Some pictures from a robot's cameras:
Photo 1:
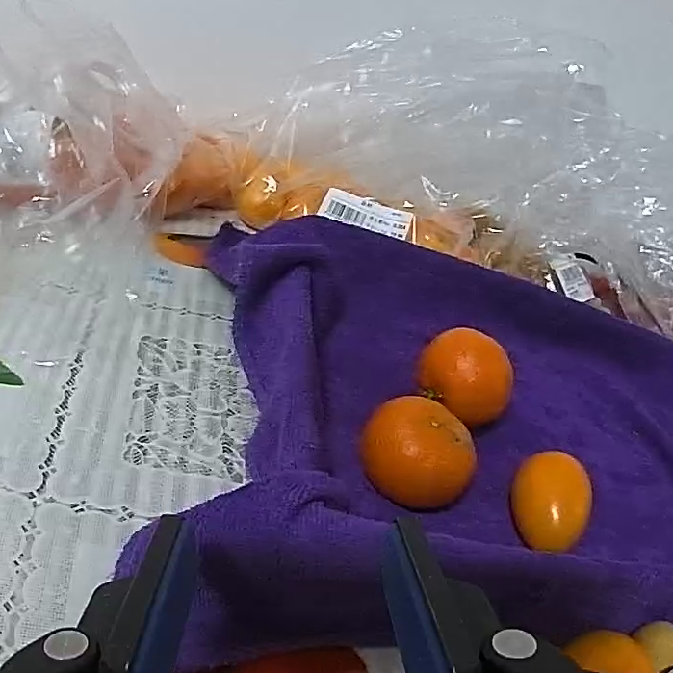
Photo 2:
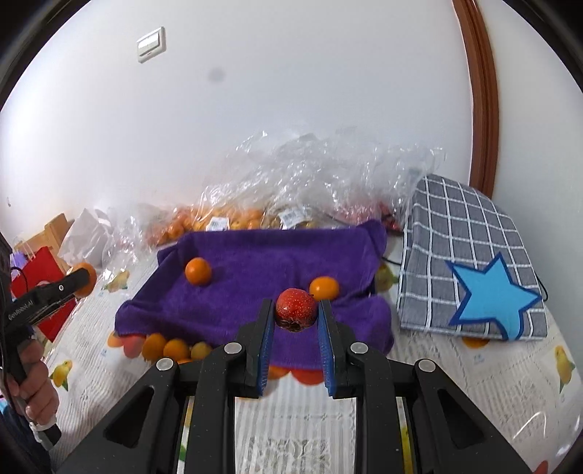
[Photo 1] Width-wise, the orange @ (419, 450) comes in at 42 mm.
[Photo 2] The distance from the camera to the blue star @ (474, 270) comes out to 243 mm.
